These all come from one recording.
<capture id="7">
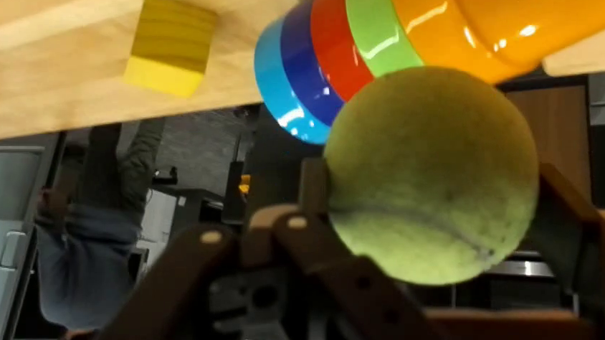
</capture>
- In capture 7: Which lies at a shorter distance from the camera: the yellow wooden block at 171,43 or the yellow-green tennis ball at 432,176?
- The yellow-green tennis ball.
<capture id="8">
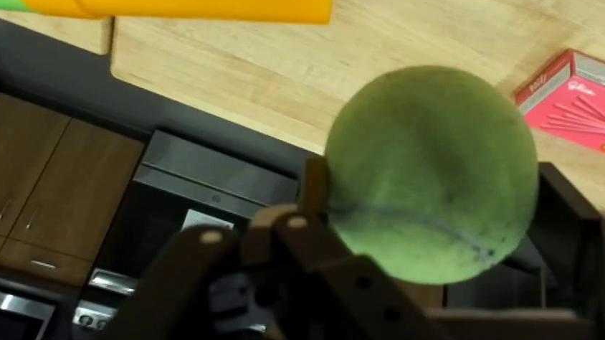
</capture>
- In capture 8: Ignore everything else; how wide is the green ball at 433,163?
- 6.0 cm.
